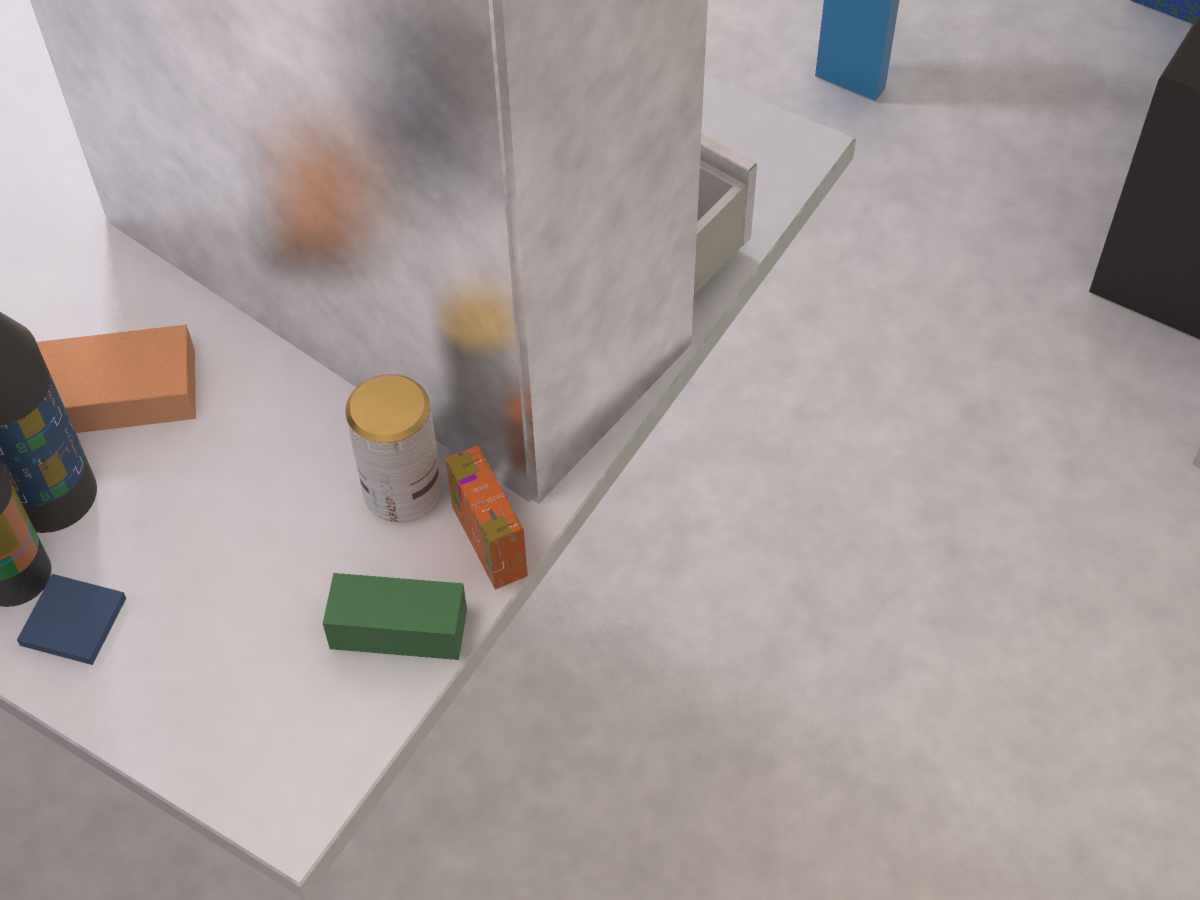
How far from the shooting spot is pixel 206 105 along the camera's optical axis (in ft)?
4.53

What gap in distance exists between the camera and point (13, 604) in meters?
1.44

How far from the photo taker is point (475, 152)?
117.6cm

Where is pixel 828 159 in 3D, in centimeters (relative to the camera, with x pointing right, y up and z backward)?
(21.7, 27.6, -171.1)

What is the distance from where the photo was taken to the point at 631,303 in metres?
1.43

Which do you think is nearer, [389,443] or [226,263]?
[389,443]

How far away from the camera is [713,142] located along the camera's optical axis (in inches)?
61.74

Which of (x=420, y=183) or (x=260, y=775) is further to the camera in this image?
(x=260, y=775)

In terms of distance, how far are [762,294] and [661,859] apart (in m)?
0.88

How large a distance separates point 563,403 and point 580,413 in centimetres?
4.1

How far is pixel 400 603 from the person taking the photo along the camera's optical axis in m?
1.39

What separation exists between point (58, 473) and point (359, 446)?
9.67 inches

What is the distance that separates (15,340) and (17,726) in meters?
1.03

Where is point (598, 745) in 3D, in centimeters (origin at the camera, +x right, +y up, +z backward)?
(-0.2, -36.2, -220.5)

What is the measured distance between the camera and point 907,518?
2.39m

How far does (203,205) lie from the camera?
1511 millimetres

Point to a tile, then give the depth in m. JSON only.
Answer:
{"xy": [72, 619], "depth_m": 1.423}

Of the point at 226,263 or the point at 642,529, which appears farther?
the point at 642,529

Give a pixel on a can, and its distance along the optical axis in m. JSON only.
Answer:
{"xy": [394, 447], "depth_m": 1.392}
